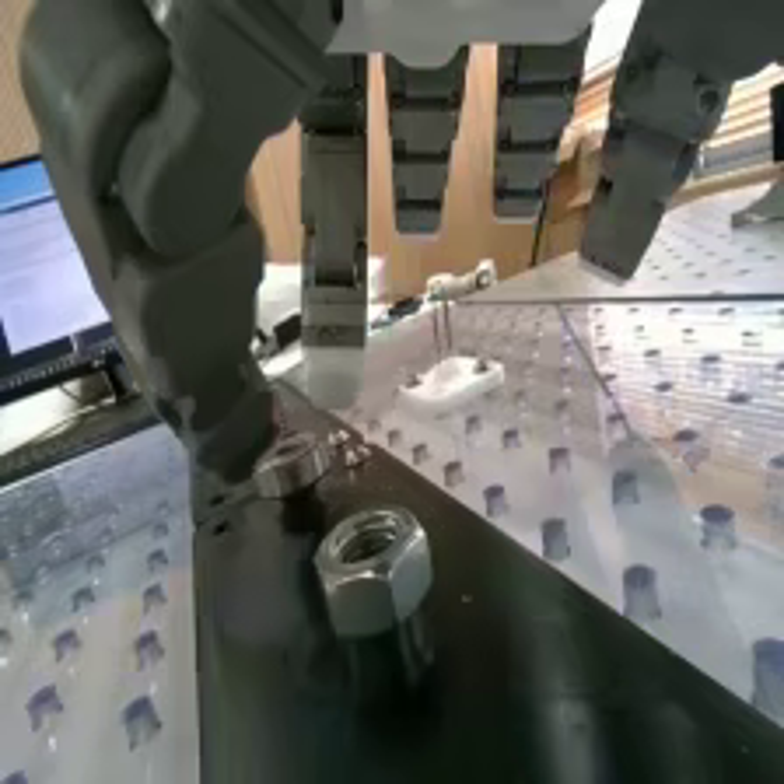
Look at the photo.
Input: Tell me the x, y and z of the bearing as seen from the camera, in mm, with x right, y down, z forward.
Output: (-29, 16, 135)
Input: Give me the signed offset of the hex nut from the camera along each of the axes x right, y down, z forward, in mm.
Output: (-3, 21, 76)
